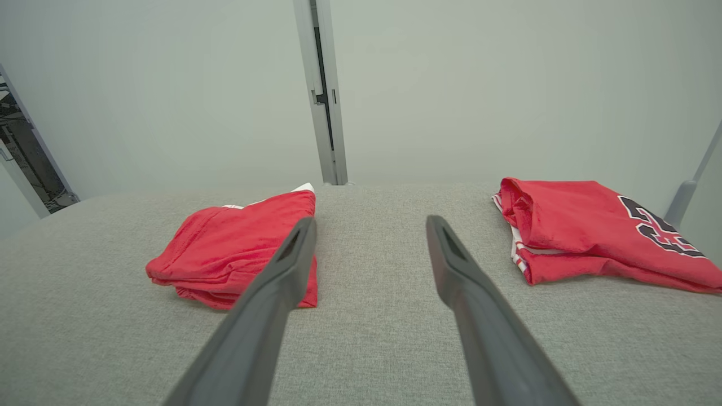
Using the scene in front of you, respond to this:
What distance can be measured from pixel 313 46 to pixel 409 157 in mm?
370

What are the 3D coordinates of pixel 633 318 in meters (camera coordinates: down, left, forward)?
(0.101, -0.238, 0.233)

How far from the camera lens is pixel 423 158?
0.77 m

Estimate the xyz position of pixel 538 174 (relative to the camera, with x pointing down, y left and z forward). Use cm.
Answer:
(-7.6, -48.4, 75.0)

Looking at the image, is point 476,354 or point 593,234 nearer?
point 476,354

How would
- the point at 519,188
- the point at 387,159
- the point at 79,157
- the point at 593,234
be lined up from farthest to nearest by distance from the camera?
the point at 79,157, the point at 387,159, the point at 519,188, the point at 593,234

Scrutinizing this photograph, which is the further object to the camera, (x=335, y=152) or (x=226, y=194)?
(x=335, y=152)

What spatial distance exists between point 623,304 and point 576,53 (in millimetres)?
609

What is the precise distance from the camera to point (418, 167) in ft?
2.56

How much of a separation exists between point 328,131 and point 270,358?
2.422ft

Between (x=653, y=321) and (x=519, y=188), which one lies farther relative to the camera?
(x=519, y=188)

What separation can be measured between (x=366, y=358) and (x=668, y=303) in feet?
0.92

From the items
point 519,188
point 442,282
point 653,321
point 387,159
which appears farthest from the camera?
point 387,159

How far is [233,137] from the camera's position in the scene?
80.7 centimetres

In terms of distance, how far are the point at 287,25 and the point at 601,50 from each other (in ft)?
2.34

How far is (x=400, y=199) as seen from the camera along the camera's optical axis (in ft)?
1.45

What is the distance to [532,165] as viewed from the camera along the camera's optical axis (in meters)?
0.74

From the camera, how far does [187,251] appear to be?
0.29m

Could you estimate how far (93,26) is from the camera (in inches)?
27.45

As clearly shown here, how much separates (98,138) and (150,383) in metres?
1.00

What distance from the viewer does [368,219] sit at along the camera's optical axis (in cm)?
39.0

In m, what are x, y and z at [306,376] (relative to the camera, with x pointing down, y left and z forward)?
(0.134, 0.042, 0.214)

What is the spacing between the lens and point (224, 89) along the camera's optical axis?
2.435ft
